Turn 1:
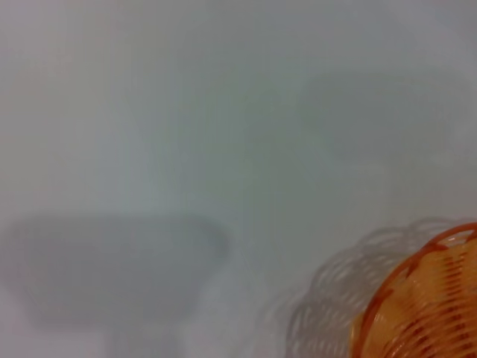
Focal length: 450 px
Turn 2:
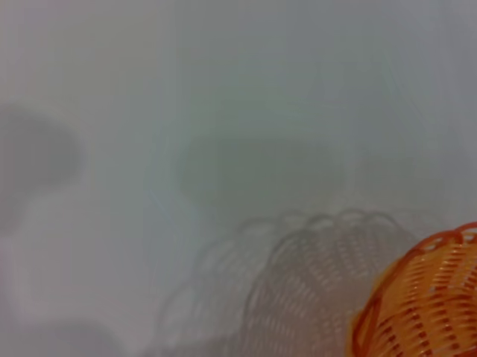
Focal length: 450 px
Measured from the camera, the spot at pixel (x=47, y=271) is 17.4 centimeters away.
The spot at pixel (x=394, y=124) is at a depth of 34.1 centimeters.
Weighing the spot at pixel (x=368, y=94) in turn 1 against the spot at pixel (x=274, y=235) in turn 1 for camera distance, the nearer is the spot at pixel (x=274, y=235) in turn 1.
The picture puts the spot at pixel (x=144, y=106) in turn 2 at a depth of 21.7 centimeters.
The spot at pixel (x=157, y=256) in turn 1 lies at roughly 21.7 centimeters from the camera.
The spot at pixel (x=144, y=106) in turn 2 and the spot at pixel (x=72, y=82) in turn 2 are 3.4 centimeters apart.
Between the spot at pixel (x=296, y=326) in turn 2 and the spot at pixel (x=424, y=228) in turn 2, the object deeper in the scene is the spot at pixel (x=424, y=228) in turn 2.
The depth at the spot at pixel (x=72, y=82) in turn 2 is 19.8 centimeters.
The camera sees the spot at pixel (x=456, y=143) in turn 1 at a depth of 27.1 centimeters.
